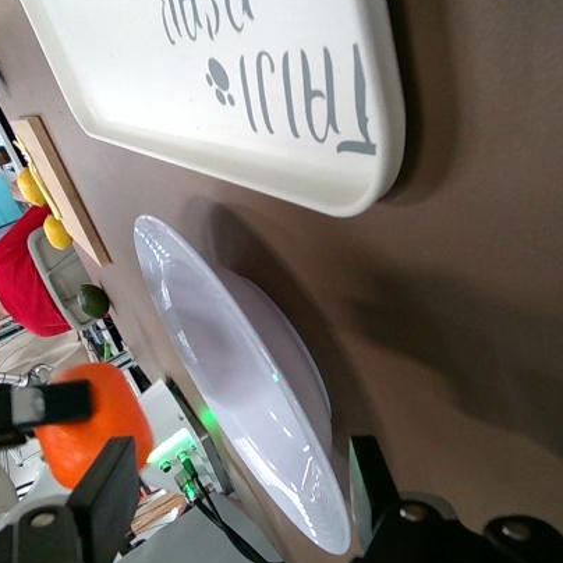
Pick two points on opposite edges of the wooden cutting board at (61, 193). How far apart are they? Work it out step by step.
True size: about 24.1 cm
Opposite edges: (24, 118), (96, 262)
Apparent size = sqrt((96 - 24)^2 + (262 - 118)^2) = 161 px
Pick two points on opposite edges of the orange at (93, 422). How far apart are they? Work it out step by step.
True size: about 6.2 cm
Opposite edges: (39, 440), (140, 407)
Apparent size = sqrt((140 - 39)^2 + (440 - 407)^2) = 106 px
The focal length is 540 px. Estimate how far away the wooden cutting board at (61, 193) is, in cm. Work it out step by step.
Depth = focal length * true size / apparent size = 540 * 24.1 / 161 = 80.8 cm
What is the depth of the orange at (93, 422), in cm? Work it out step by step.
Depth = focal length * true size / apparent size = 540 * 6.2 / 106 = 31.6 cm
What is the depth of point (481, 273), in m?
0.143
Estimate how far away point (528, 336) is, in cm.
13.9
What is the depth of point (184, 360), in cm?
41.2
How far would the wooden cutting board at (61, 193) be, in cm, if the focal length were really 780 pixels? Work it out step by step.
Depth = focal length * true size / apparent size = 780 * 24.1 / 161 = 116.8 cm
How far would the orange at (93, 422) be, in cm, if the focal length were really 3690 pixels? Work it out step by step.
Depth = focal length * true size / apparent size = 3690 * 6.2 / 106 = 215.8 cm
